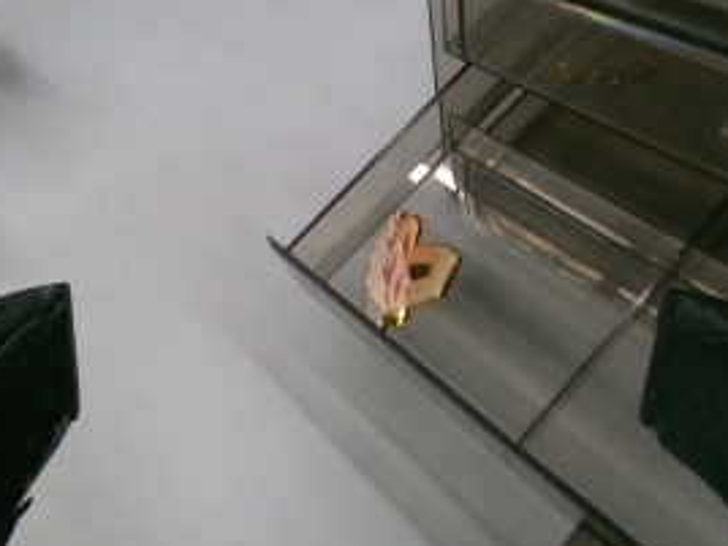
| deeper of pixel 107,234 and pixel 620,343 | pixel 107,234 |
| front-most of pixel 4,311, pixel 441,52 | pixel 4,311 |
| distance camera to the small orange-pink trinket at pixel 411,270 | 7 inches |
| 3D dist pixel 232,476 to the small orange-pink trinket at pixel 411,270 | 4 inches |
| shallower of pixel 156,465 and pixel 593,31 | pixel 593,31 |
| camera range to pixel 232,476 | 8 inches |
